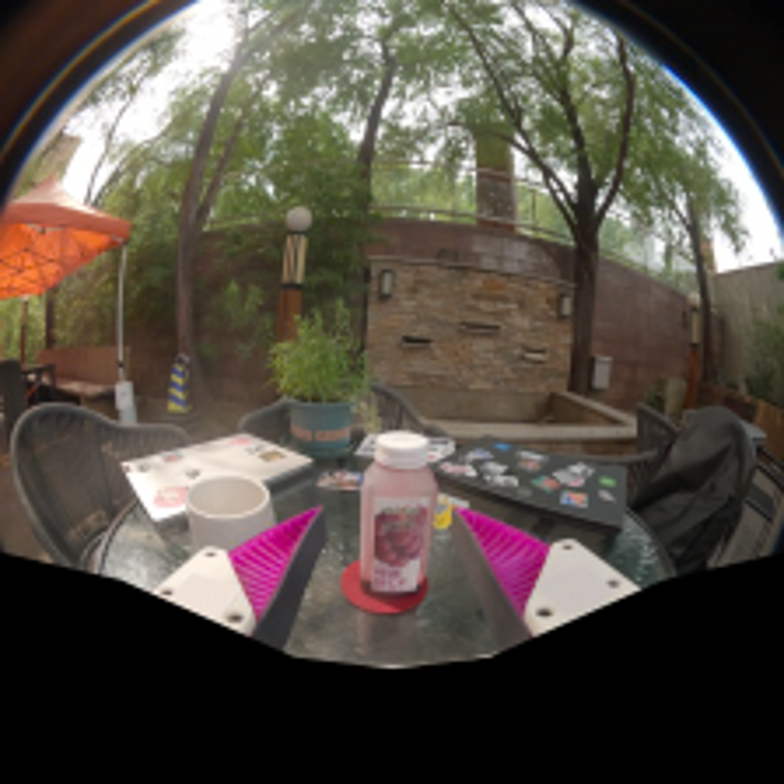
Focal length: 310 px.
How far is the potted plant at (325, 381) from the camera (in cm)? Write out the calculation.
Real span ≈ 16.9 cm
Edges: (286, 394), (366, 369)
Span in the image = √((366 − 286)² + (394 − 369)²) = 84 px
Distance from the camera = focal length × real span ÷ span in the image = 310 × 16.9 ÷ 84 = 62.4 cm
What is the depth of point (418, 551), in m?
0.237
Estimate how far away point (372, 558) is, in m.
0.240
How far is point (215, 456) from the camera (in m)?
0.482
